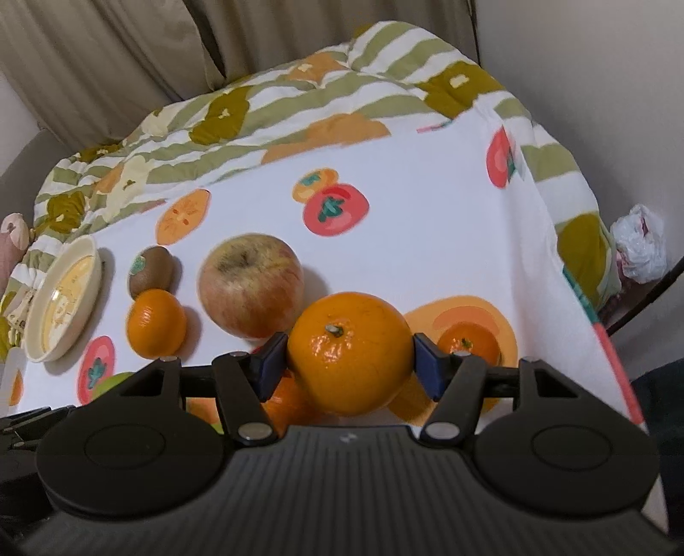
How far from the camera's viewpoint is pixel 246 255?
192 millimetres

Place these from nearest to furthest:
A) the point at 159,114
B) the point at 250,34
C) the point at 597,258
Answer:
the point at 597,258, the point at 250,34, the point at 159,114

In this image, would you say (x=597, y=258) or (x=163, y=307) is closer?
(x=163, y=307)

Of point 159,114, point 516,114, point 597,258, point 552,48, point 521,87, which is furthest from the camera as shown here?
point 159,114

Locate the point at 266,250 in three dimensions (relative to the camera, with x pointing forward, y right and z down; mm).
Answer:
(195, -50, -7)

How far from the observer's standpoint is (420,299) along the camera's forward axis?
0.210 m

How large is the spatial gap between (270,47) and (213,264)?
126.8cm

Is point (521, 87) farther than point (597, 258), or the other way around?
point (521, 87)

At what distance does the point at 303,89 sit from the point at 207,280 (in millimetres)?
795

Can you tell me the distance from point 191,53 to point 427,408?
1.307 metres

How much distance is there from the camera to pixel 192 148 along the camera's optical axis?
2.814ft

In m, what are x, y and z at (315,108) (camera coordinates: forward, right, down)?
(0.724, -0.077, -0.381)

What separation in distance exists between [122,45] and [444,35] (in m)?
1.403

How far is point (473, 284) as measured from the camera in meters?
0.204

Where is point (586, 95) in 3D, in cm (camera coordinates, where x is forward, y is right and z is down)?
(53.0, 58.8, -41.0)

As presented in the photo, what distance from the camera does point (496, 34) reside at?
834mm

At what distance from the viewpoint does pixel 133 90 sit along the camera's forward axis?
1056mm

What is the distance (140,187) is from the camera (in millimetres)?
797

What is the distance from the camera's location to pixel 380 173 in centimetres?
29.2

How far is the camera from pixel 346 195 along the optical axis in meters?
0.286

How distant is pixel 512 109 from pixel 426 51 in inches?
16.28

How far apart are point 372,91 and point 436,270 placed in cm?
62.2
